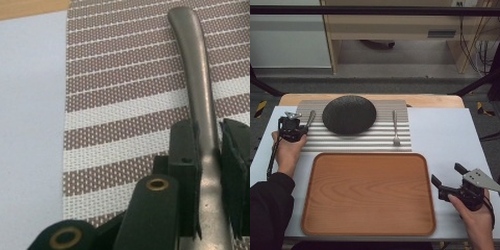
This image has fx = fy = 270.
<question>the depth at the grey metal utensil handle seen at (194, 71)? Give it in centimetres. Format: JSON</question>
<answer>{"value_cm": 12.2}</answer>
<question>What is the distance between the camera and the spot at pixel (208, 204)? Give it in centimetres. Format: JSON</question>
<answer>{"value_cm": 8.8}</answer>
<question>Can you tell how far the spot at pixel (188, 239) is from the camera? Give it in centimetres. Format: JSON</question>
<answer>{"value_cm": 8.4}</answer>
